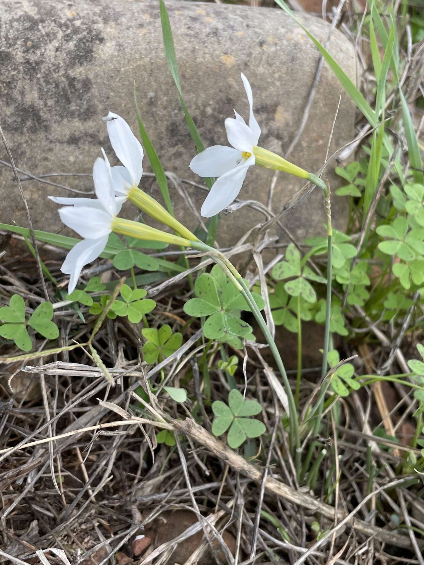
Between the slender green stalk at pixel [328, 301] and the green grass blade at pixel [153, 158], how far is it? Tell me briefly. Somewhere around 5.2 cm.
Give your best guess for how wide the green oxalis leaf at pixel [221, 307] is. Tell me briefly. Maybe 1.8 cm.
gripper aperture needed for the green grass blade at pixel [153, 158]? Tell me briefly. About 0.2 cm across.
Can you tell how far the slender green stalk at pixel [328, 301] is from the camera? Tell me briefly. The depth is 12.3 cm.
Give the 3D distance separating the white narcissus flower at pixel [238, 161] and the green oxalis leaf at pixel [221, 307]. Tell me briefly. Best guess: 3.4 cm.
